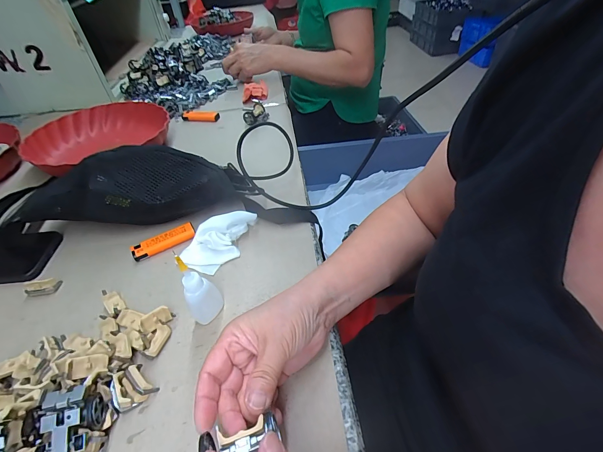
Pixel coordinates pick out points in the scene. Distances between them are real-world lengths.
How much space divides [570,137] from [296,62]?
70.0cm

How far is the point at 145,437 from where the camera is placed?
26.0 cm

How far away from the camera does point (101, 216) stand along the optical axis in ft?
1.320

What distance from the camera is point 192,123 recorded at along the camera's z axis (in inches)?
26.90

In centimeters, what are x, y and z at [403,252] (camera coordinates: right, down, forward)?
(11.1, 2.9, 34.0)

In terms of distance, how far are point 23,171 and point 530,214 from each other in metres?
0.743

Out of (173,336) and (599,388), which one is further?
(173,336)

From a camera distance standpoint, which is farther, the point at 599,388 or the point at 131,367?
the point at 131,367

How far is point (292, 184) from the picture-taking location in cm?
48.2

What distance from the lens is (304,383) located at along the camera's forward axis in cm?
27.6

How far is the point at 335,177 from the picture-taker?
34.69 inches

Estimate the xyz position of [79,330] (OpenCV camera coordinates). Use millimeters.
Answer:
(-239, 112, 336)

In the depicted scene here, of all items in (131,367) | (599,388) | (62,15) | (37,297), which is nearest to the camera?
(599,388)

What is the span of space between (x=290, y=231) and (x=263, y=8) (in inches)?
73.76

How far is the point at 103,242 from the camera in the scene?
43.1 centimetres

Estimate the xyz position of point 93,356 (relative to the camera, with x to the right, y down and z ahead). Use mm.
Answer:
(-193, 121, 289)

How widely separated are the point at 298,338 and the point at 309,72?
2.264ft

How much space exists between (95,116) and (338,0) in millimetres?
584

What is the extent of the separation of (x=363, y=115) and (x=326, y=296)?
2.514ft

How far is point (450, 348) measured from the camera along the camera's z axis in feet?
0.731

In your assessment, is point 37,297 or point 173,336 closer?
point 173,336

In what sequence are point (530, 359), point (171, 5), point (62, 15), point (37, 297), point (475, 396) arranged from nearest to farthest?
point (530, 359)
point (475, 396)
point (37, 297)
point (62, 15)
point (171, 5)

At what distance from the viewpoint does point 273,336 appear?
9.53 inches
